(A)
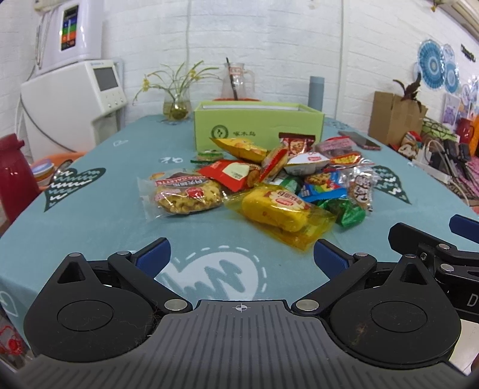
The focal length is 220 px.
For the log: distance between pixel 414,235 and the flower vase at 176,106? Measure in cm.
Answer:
Somewhere around 81.1 centimeters.
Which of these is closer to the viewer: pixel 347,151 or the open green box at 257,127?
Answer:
Pixel 347,151 is closer to the camera.
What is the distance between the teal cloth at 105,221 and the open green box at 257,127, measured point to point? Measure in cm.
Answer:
It's about 34.1 centimeters.
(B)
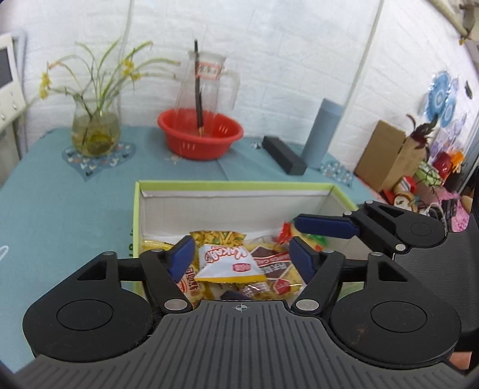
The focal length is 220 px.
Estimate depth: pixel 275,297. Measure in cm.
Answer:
Its depth is about 21.2 centimeters.
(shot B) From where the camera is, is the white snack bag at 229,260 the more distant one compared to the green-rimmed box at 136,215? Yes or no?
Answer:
yes
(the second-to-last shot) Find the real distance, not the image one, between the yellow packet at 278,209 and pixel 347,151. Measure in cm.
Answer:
roughly 17.0 centimeters
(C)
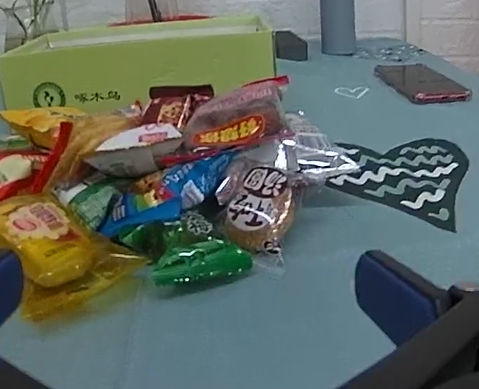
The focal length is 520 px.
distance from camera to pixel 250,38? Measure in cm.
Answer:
I'd say 48.3 centimeters.
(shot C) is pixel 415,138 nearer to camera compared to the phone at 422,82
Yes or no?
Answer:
yes
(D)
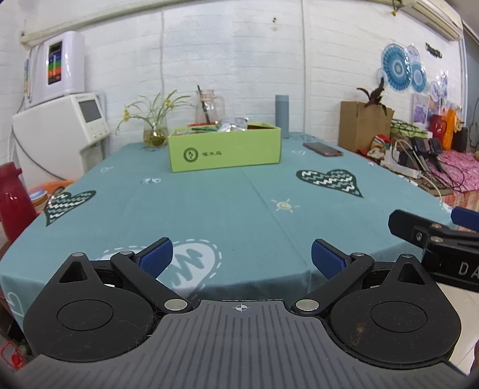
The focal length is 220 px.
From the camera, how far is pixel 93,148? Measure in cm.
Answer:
It's 81.0 centimeters away.
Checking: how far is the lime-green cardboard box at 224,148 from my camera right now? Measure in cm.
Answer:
Depth: 53.8 centimeters.
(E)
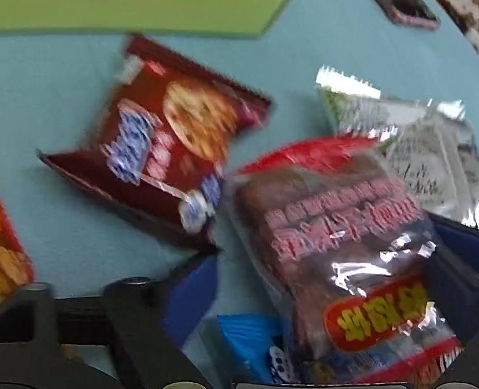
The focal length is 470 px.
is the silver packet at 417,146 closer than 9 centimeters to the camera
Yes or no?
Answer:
no
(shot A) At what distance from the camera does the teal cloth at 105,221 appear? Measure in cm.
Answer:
The depth is 24.9 centimeters.
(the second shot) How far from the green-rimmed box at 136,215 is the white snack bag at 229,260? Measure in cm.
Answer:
Just about 9.9 centimeters.
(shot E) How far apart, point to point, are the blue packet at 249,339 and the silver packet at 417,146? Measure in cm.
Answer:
Best guess: 12.5 centimeters.
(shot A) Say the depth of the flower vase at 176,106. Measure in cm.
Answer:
Looks like 75.7 centimeters.
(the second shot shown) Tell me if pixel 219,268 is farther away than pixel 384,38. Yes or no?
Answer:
no
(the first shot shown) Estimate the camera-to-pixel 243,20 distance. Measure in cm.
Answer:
Maybe 73.4 centimeters.
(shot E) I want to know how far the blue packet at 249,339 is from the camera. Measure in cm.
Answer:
14.9 centimeters, roughly.
